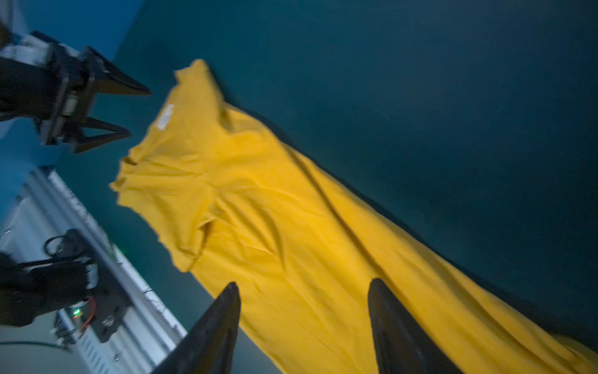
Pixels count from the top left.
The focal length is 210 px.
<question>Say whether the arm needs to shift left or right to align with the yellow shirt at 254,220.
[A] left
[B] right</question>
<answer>A</answer>
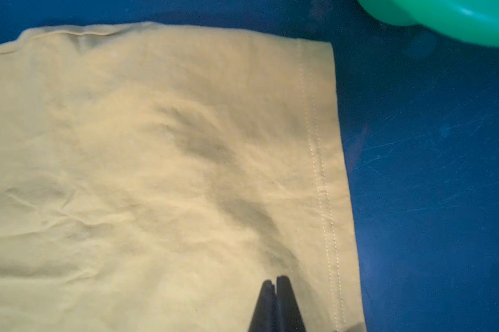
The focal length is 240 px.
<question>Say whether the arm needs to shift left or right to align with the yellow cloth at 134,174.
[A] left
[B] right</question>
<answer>A</answer>
